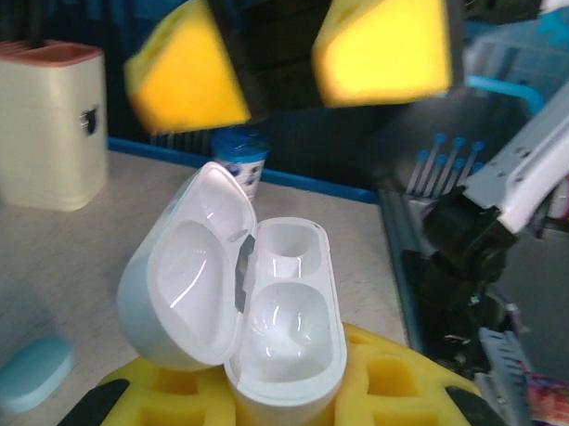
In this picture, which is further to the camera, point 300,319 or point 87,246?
point 87,246

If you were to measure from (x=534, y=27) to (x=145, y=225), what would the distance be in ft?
2.221

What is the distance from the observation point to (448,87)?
99 mm

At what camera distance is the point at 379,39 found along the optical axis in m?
0.087

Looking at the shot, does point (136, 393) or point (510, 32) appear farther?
point (510, 32)

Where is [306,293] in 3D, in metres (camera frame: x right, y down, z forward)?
(0.005, 0.017, 0.076)

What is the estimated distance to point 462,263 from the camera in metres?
0.379

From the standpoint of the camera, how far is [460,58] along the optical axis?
0.104 meters

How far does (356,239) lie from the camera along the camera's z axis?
0.569 m

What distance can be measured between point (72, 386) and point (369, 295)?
1.095ft

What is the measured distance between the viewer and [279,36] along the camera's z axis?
170 mm

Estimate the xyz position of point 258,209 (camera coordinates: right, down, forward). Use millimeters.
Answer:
(-43, -6, 595)

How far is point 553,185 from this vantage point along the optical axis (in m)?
0.368

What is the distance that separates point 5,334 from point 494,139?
2.534 ft

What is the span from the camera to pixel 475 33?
0.587 metres

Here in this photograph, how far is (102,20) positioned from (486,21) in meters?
0.657

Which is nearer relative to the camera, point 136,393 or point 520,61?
point 136,393

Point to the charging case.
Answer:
[264,306]
